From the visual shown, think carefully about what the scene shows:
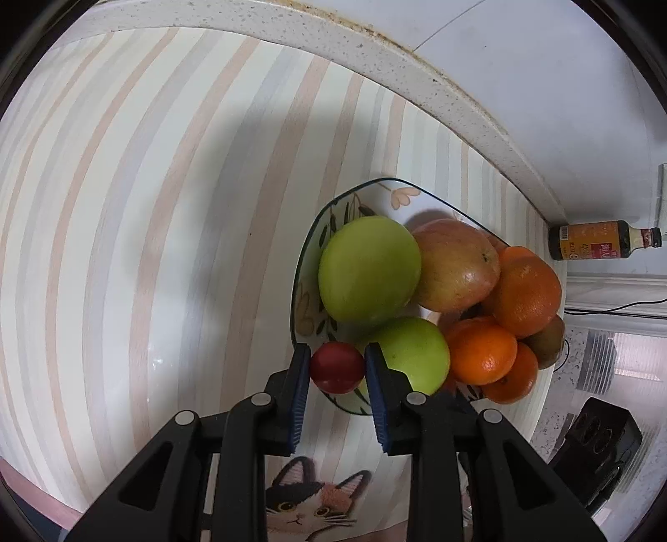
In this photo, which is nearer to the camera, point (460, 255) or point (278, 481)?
point (460, 255)

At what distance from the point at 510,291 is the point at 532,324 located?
0.04 m

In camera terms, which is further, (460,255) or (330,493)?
(330,493)

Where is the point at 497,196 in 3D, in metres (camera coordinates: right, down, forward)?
(0.196, -0.105, 0.251)

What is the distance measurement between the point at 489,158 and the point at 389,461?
351 mm

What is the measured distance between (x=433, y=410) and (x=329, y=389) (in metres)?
0.06

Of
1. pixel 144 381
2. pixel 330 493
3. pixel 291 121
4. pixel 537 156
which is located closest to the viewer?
pixel 144 381

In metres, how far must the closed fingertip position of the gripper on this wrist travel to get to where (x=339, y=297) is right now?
0.03

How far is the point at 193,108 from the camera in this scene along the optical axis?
12.0cm

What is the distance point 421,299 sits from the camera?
0.15 m

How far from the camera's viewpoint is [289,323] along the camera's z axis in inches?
6.11

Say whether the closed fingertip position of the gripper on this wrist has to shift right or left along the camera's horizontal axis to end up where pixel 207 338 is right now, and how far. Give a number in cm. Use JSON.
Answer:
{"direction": "left", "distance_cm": 7.5}

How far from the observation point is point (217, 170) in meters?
0.13

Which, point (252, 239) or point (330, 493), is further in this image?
point (330, 493)

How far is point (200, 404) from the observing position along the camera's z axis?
132mm

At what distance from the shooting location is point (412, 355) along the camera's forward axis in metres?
0.13

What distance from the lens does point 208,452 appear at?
0.06m

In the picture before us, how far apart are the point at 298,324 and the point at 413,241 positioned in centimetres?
7.4

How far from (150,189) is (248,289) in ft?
0.29

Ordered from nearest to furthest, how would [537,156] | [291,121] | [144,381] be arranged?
[144,381]
[291,121]
[537,156]

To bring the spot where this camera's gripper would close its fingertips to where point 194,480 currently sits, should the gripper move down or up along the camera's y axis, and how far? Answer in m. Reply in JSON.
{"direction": "down", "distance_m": 0.019}

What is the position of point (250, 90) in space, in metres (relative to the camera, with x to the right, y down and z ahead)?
(-0.060, -0.136, 0.134)

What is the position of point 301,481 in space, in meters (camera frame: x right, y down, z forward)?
(-0.028, 0.161, 0.161)

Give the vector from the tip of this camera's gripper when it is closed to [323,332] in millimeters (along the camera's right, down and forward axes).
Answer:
(-6, -9, 5)

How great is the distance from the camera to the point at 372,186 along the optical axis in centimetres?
14.7

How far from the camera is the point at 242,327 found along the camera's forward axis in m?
0.14

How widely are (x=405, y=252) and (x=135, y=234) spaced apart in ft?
0.50
